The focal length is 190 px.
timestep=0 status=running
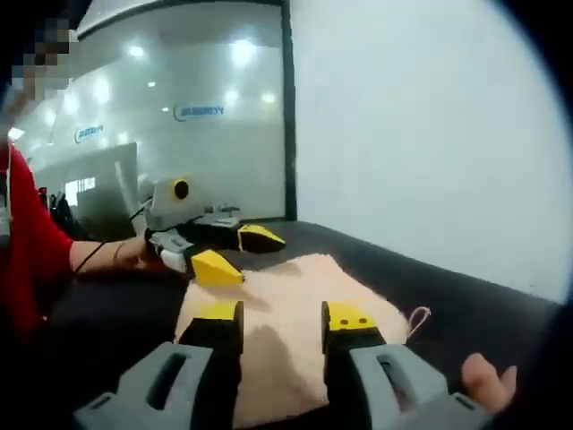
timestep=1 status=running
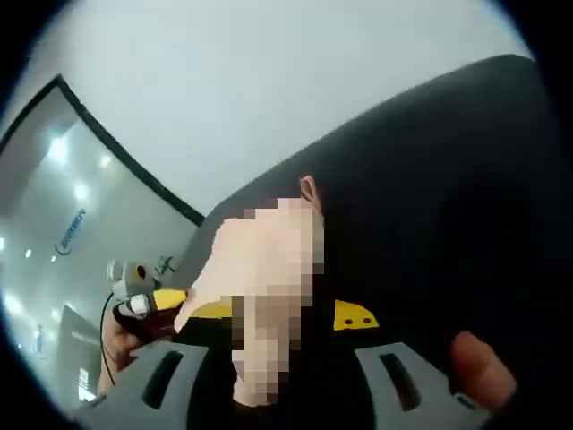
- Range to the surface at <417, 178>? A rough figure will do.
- 128 millimeters
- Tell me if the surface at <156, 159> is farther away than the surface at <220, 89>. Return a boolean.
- True
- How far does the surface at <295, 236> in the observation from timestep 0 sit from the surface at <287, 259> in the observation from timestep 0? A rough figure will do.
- 198 millimeters
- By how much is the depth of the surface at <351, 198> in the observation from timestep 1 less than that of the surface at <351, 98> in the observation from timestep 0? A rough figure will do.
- 292 millimeters
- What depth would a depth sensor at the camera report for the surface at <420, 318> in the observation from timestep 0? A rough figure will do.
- 149 millimeters
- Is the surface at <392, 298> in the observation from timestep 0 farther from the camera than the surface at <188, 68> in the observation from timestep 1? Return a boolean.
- False
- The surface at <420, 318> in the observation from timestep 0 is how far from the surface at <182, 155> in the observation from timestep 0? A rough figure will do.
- 919 millimeters
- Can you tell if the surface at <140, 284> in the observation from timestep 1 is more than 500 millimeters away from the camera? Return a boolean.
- False
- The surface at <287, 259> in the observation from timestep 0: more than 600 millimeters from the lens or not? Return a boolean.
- False
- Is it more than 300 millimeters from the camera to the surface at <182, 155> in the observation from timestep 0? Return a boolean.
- True
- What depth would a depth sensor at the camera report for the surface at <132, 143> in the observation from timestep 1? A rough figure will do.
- 576 millimeters
